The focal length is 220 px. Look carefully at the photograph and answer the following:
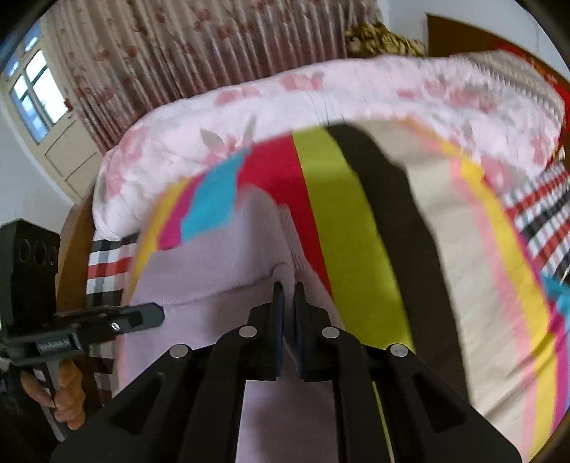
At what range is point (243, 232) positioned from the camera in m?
0.168

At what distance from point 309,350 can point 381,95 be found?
0.773 m

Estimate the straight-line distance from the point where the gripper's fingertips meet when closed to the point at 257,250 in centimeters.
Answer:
4.1

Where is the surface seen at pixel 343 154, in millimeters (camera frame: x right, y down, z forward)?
(55, -81, 201)

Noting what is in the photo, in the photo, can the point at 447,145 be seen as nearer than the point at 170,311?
No

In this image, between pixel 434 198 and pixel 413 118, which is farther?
pixel 413 118

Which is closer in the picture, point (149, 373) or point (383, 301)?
point (149, 373)

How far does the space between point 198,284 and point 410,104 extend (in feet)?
2.102

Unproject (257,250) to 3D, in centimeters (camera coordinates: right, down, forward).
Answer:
(-2.1, 0.9, 15.0)

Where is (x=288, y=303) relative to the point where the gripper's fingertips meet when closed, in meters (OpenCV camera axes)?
(-0.001, -0.003, -0.020)

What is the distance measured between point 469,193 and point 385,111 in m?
0.282

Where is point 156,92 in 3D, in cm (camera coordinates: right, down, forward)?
(-96.4, -106.1, 114.6)

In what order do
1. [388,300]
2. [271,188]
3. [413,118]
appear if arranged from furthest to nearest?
[413,118], [271,188], [388,300]

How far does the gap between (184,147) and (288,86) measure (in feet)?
1.274

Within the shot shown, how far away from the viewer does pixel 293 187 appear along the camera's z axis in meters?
0.187

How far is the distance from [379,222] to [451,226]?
0.069 metres

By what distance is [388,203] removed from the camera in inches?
6.33

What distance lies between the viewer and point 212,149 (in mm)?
417

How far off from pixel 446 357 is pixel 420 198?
12.8cm

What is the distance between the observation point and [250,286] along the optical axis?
5.46 inches

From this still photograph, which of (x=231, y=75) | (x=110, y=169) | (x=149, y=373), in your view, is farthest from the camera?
(x=231, y=75)

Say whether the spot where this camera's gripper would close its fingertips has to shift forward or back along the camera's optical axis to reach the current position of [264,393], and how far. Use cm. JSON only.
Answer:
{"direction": "back", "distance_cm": 2.6}

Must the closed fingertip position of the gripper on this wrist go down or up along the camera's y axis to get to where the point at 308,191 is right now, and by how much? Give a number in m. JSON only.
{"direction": "up", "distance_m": 0.074}

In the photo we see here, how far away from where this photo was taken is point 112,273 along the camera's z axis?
405 mm

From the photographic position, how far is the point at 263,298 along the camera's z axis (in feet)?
0.420

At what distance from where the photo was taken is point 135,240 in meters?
0.445

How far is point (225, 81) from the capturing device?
1272 millimetres
